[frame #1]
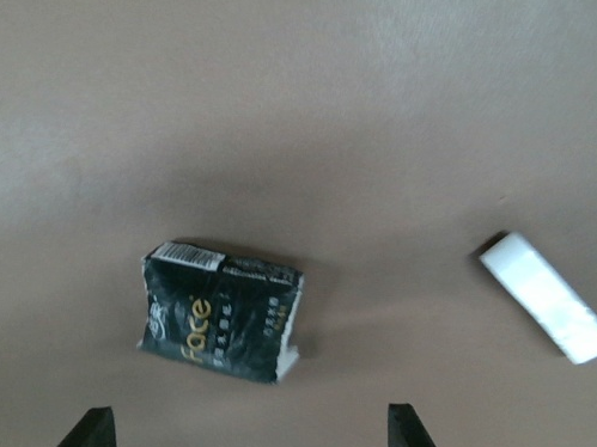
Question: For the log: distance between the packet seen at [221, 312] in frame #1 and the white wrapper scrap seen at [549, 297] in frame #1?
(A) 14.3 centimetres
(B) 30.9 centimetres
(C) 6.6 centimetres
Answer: (A)

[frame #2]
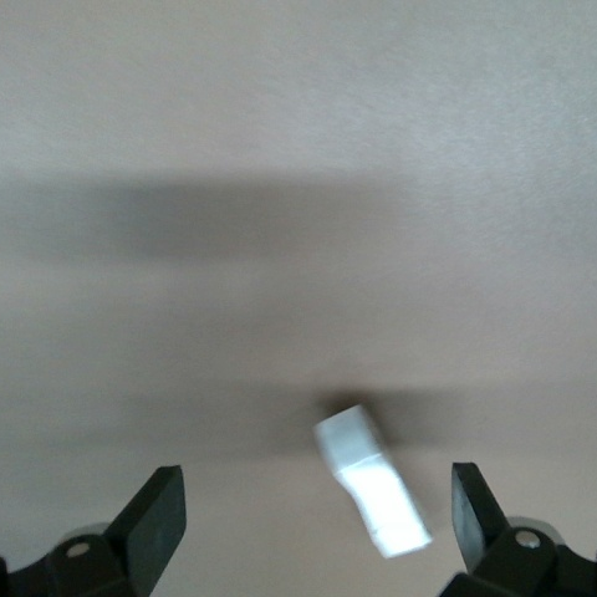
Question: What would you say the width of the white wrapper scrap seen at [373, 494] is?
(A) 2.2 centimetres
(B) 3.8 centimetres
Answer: (A)

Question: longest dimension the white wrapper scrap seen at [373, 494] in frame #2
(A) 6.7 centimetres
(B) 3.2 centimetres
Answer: (A)

